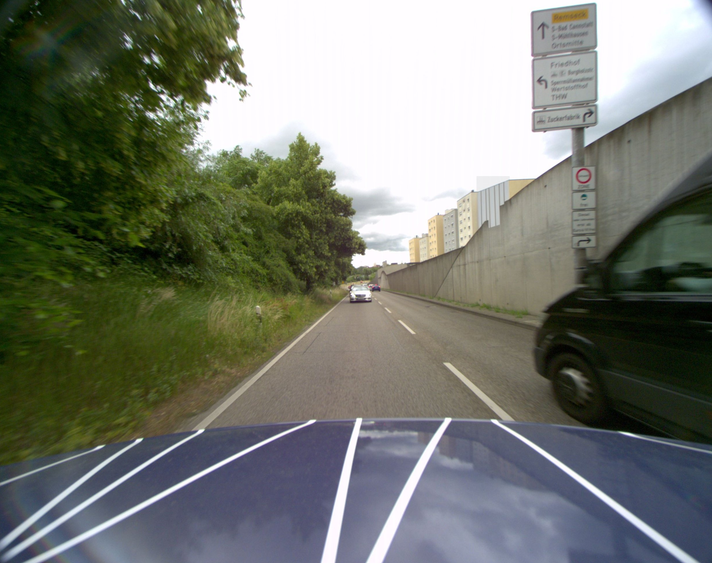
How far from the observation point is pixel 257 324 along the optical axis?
721 cm

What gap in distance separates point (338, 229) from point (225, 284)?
39.6 ft

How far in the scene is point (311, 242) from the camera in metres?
19.9

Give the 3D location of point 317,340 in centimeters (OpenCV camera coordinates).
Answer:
(-115, 181, 807)

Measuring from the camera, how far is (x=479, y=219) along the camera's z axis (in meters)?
74.3

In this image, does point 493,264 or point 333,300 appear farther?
point 333,300

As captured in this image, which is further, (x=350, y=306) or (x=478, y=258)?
(x=350, y=306)

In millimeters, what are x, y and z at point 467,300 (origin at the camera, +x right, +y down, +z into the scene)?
(6437, 1077, 14851)

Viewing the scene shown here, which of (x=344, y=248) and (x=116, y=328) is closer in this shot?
(x=116, y=328)

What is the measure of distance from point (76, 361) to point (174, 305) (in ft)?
11.6

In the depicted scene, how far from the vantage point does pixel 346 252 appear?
2149 centimetres

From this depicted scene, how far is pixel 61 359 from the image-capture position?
3.45 metres

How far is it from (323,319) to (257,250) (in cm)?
658

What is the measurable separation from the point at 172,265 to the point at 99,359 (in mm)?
5523

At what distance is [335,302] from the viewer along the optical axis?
24757 mm

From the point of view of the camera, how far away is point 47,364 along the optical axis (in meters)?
3.15

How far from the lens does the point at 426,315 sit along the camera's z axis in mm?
13058

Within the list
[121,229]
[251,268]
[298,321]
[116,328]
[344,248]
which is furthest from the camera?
[344,248]

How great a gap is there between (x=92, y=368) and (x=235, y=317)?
4090 millimetres

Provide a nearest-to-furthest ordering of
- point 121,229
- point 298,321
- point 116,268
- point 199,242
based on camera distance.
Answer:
point 121,229, point 116,268, point 199,242, point 298,321

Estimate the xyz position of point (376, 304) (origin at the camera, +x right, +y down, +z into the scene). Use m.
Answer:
(1.65, 1.82, 20.34)

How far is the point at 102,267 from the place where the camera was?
6017mm

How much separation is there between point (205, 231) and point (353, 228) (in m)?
12.4
